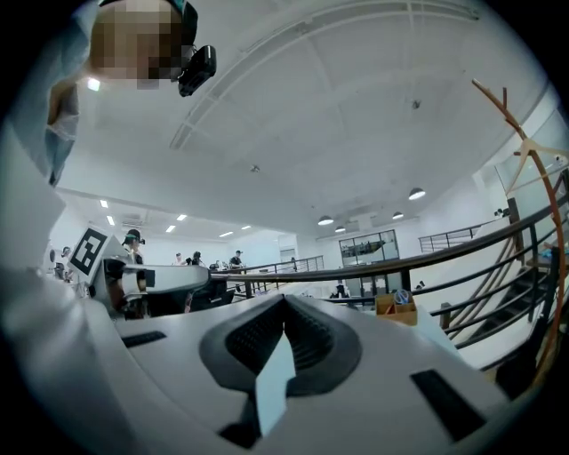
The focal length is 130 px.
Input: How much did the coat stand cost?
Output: Can't tell from the photo.
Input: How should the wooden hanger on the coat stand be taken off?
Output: Grip the hanger and lift its hook up off the branch, without pulling the stand over.
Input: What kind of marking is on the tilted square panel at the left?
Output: It has a blocky black-and-white pattern, like a fiducial marker.
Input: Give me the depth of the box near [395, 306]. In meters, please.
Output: 0.50 metres.
